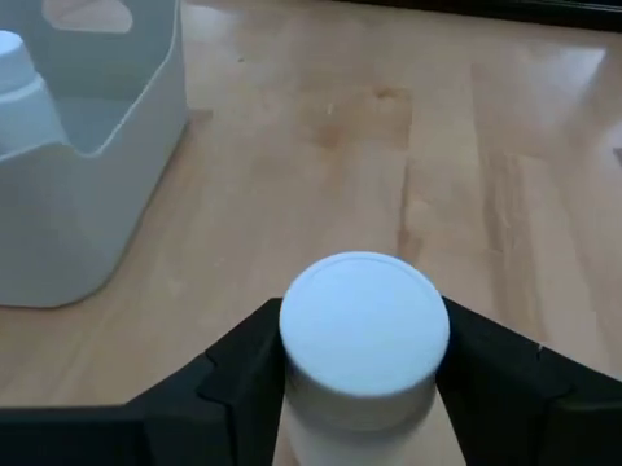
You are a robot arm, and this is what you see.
The cap at column 357, row 388: nearer than 20 millimetres to the end effector's fingertips? Format: JSON Answer: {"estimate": false}
